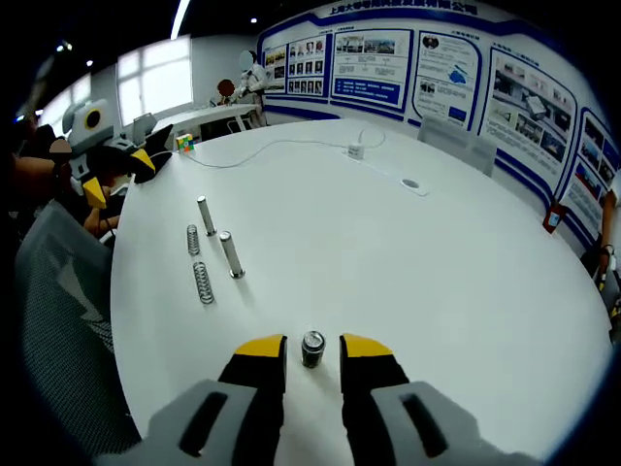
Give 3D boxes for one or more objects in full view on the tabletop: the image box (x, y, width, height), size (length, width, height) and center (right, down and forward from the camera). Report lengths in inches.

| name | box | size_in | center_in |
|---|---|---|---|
| small metal cylinder | [219, 231, 26, 48] | [0.6, 0.3, 2.3] | [-3.1, 1.0, 7.8] |

